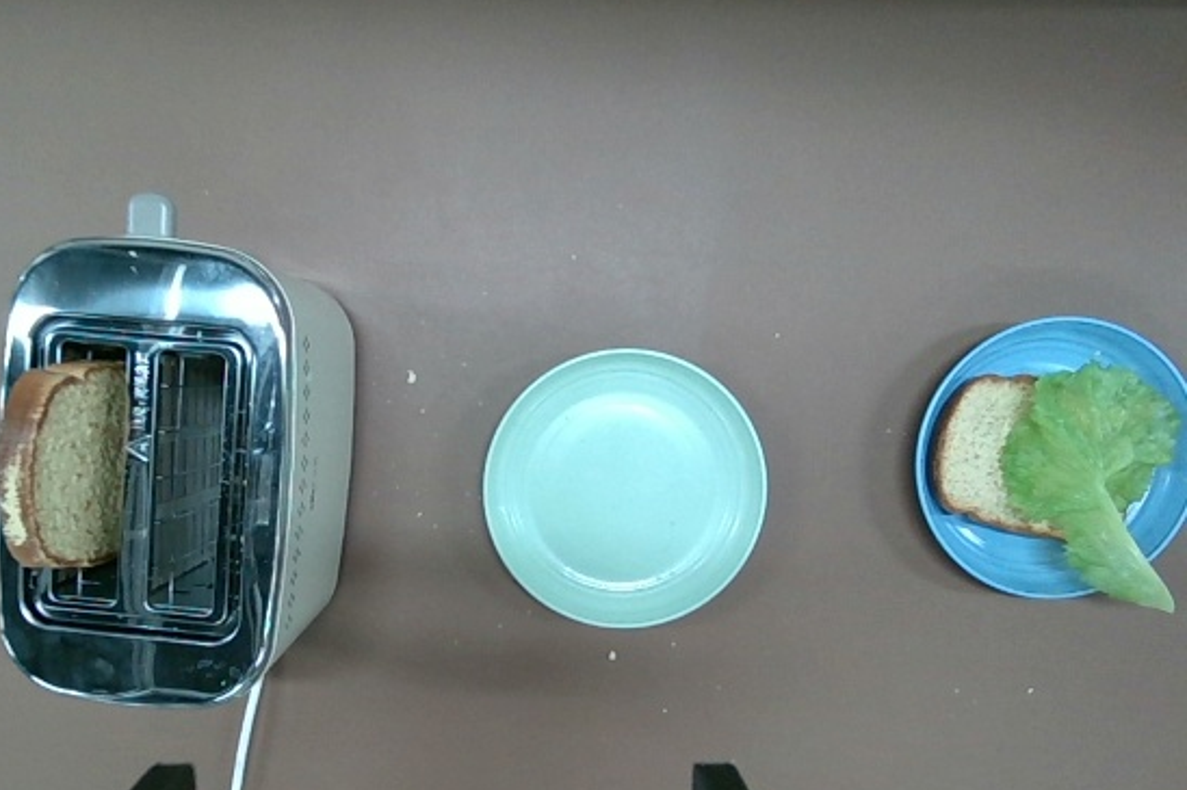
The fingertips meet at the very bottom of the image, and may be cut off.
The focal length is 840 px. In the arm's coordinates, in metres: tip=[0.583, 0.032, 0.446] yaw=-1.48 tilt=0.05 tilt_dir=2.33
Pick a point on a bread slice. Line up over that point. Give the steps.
Bread slice: pixel (63, 433)
Where the gripper would land: (513, 476)
Error right in the picture ~ -0.215 m
Error up in the picture ~ 0.051 m
Picture right, in the arm's axes = (cos(yaw), sin(yaw)) = (cos(-1.48), sin(-1.48)) = (0.091, -0.996)
Picture up, in the arm's axes = (-sin(yaw), cos(yaw)) = (0.996, 0.091)
Move = error right * picture right + error up * picture up = -0.215 * (0.091, -0.996) + 0.051 * (0.996, 0.091) = (0.031, 0.219) m
Goal = tip + move = (0.583, 0.032) + (0.031, 0.219) = (0.614, 0.251) m
Length of the move = sqrt(0.031**2 + 0.219**2) = 0.221 m
Lined up to begin with (within 0.02 m)? 0.221 >= 0.02, so no
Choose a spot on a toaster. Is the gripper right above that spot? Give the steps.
Toaster: pixel (230, 347)
Where the gripper would land: (513, 476)
Error right in the picture ~ -0.137 m
Error up in the picture ~ 0.092 m
Picture right, in the arm's axes = (cos(yaw), sin(yaw)) = (cos(-1.48), sin(-1.48)) = (0.091, -0.996)
Picture up, in the arm's axes = (-sin(yaw), cos(yaw)) = (0.996, 0.091)
Move = error right * picture right + error up * picture up = -0.137 * (0.091, -0.996) + 0.092 * (0.996, 0.091) = (0.079, 0.145) m
Goal = tip + move = (0.583, 0.032) + (0.079, 0.145) = (0.662, 0.177) m
Length of the move = sqrt(0.079**2 + 0.145**2) = 0.165 m
Lined up (within 0.02 m)? 0.165 >= 0.02, so no
